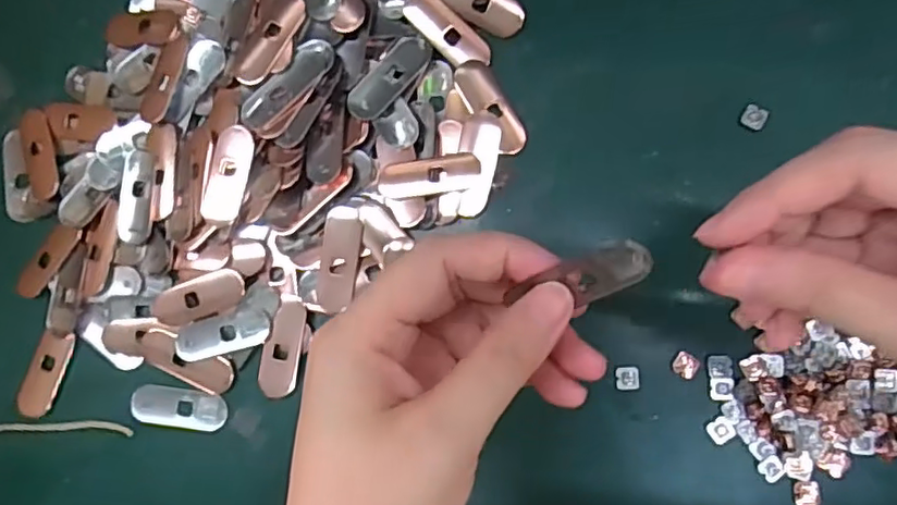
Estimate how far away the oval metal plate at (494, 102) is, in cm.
32.3
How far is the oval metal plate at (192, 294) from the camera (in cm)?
33.0
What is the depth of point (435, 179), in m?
0.317
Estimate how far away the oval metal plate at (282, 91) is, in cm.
32.7
